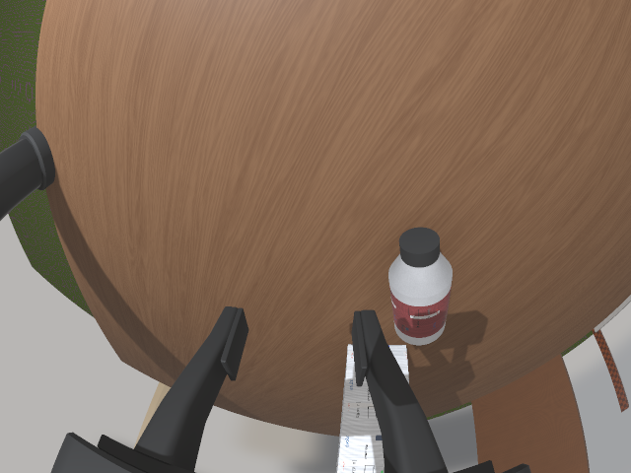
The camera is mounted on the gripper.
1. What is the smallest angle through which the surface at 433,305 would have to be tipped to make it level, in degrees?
14
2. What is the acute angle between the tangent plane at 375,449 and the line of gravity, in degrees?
0
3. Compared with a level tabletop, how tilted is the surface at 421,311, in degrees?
7
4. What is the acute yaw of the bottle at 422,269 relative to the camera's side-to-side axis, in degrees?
73
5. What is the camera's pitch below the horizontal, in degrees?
52
